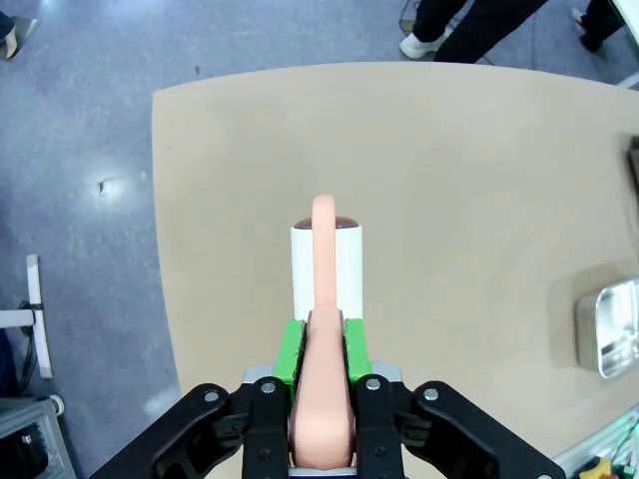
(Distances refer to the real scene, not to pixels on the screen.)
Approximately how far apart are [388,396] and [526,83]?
0.563 meters

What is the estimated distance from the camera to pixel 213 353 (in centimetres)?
37.1

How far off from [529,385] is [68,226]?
1.523m

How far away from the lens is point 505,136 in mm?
446

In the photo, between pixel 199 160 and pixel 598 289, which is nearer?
pixel 199 160

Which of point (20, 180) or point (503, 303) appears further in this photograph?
point (20, 180)

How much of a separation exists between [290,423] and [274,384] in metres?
0.014

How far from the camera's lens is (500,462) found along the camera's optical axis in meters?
0.073

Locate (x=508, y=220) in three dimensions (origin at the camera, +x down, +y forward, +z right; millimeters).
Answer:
(-32, 428, 247)

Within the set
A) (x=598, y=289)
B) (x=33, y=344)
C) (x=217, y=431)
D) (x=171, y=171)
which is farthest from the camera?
(x=33, y=344)

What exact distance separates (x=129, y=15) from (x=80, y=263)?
120.2 cm

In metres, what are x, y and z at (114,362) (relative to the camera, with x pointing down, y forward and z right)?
(0.440, 1.158, -0.762)

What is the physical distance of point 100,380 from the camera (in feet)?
3.747

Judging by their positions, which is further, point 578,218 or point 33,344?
point 33,344

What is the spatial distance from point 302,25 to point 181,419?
1.661 meters

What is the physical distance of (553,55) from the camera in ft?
5.029

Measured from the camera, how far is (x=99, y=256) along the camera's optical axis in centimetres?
120.0

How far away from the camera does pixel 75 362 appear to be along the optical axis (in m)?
1.139

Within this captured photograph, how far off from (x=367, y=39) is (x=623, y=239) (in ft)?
4.440

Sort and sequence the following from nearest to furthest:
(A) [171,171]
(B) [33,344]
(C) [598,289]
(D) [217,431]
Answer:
(D) [217,431] → (A) [171,171] → (C) [598,289] → (B) [33,344]

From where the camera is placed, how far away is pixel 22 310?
1081 millimetres

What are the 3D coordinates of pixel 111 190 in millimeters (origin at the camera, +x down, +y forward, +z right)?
(-212, 1234, -800)

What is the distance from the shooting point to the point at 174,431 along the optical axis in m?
0.087
